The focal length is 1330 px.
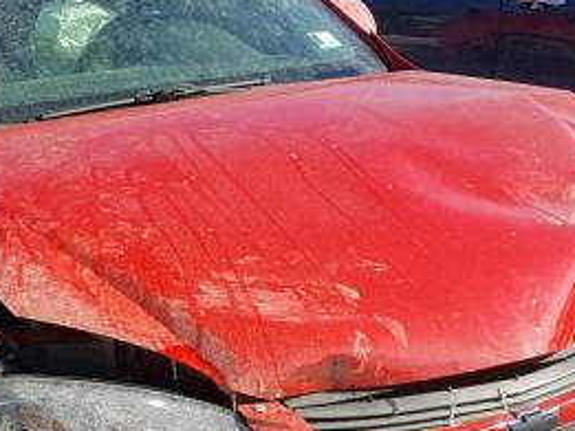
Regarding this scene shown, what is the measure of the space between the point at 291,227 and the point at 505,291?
0.36 meters

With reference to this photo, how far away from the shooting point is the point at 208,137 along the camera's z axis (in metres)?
2.53

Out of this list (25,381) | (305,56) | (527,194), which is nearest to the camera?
(25,381)

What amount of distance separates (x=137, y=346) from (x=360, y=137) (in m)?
0.77

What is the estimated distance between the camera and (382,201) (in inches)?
90.7

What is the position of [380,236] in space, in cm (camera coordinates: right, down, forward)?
(15, 3, 220)

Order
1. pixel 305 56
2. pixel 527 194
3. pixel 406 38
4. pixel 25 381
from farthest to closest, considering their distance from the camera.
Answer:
pixel 406 38, pixel 305 56, pixel 527 194, pixel 25 381

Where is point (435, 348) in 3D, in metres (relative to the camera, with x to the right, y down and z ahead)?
(0.22, 0.20, 2.03)

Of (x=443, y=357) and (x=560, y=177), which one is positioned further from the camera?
(x=560, y=177)

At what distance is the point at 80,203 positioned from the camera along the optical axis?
7.27ft

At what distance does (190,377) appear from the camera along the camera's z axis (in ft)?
6.56

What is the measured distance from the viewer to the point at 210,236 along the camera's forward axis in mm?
2154

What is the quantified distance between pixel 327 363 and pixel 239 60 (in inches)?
50.0

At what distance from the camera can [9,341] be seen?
6.85 ft

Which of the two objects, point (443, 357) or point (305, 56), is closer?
point (443, 357)

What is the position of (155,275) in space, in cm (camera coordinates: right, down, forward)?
(-20, 9, 204)

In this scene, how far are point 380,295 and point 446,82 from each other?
115 cm

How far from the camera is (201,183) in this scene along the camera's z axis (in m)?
2.32

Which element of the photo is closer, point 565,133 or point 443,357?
point 443,357

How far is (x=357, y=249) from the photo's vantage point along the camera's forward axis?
2159mm

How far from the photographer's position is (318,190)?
233 centimetres

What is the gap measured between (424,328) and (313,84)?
1092mm

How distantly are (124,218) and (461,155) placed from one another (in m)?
0.69
